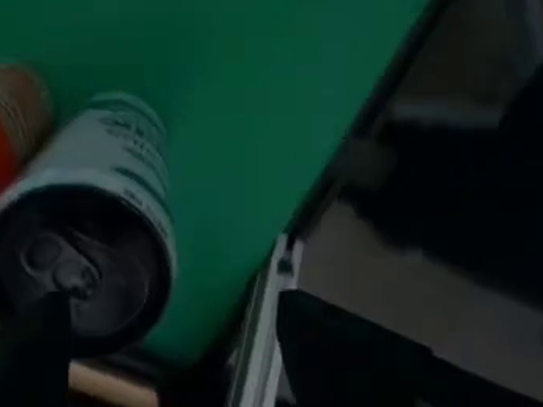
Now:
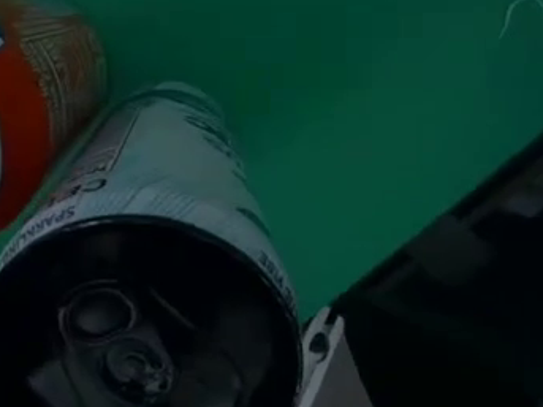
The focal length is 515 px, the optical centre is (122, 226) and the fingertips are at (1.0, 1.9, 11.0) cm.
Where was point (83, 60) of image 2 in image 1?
[28, 96]
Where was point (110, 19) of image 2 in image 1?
[46, 59]
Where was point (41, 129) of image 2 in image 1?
[7, 149]
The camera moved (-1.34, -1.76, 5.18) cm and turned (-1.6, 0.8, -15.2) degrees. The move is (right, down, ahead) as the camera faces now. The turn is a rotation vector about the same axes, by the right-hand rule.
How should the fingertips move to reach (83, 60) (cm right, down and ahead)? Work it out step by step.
Match in image 1: (28, 96)
Lens distortion: small
With the camera's turn undone = (28, 96) rotated by (1.6, -0.8, 15.2) degrees = (60, 59)
Parallax in x = 60 - 83 = -23 px
Pixels from centre = 60 - 122 = -62 px
Depth = (focal length * move right - pixels from centre * move ahead) / parallax = (515 * (-1.34) - (-62) * 5.18) / (-23) = (-690.1 - (-321.16)) / (-23) = -368.94 / (-23) = 16.0 cm
Right of the camera = (x - centre x) * depth / focal length = (83 - 122) * 16.0 / 515 = -1.2 cm
Down from the camera = (y - centre y) * depth / focal length = (60 - 226) * 16.0 / 515 = -5.2 cm
Offset = (right, down, depth) - fingertips = (-1.2, -5.2, 16.0) - (1.0, 1.9, 11.0) = (-2.2, -7.1, 5.0) cm
Between the fingers? no
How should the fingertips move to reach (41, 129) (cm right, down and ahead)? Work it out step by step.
Match in image 1: (7, 149)
Lens distortion: small
With the camera's turn undone = (7, 149) rotated by (1.6, -0.8, 15.2) degrees = (25, 105)
Parallax in y = 105 - 129 = -24 px
Pixels from centre = 105 - 226 = -121 px
Depth = (focal length * move down - pixels from centre * move ahead) / parallax = (515 * (-1.76) - (-121) * 5.18) / (-24) = (-906.4 - (-626.78)) / (-24) = -279.62 / (-24) = 11.7 cm
Right of the camera = (x - centre x) * depth / focal length = (41 - 122) * 11.7 / 515 = -1.8 cm
Down from the camera = (y - centre y) * depth / focal length = (129 - 226) * 11.7 / 515 = -2.2 cm
Offset = (right, down, depth) - fingertips = (-1.8, -2.2, 11.7) - (1.0, 1.9, 11.0) = (-2.8, -4.1, 0.7) cm
Between the fingers? no
